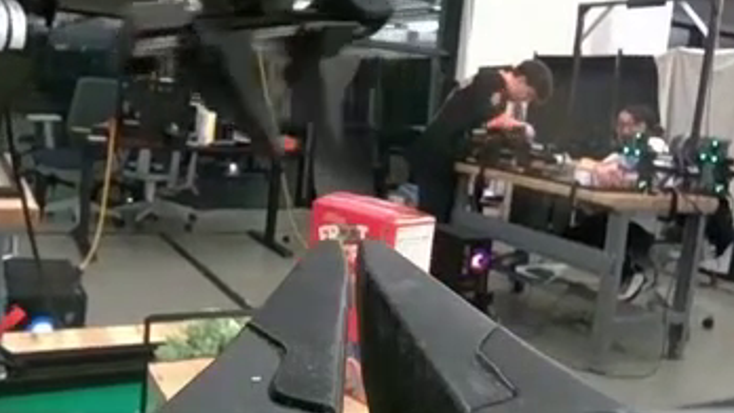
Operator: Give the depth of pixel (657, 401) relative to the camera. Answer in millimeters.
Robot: about 2420 millimeters
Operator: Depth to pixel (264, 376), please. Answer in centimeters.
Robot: about 6.5 centimeters
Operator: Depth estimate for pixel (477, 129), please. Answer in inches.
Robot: about 90.3 inches
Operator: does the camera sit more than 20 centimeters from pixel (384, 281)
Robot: no
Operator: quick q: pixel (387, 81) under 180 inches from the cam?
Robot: yes
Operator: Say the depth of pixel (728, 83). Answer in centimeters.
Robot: about 316.8 centimeters
